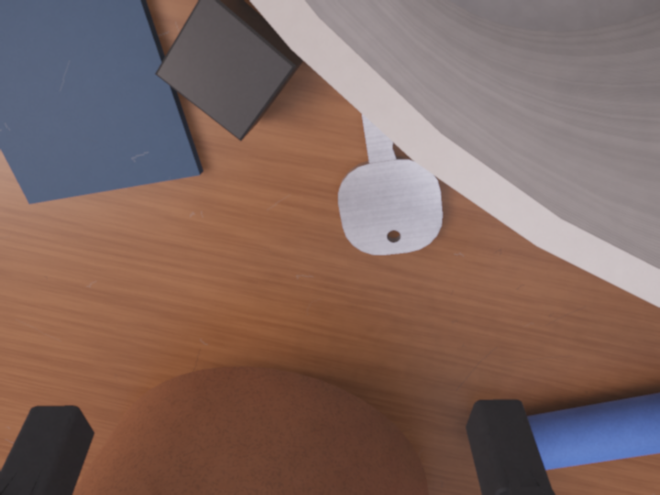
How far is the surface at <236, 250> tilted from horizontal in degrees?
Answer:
0
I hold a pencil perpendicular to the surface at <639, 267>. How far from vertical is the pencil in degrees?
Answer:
0
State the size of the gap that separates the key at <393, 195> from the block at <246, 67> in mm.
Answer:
14
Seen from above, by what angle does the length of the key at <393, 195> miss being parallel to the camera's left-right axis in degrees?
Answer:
80
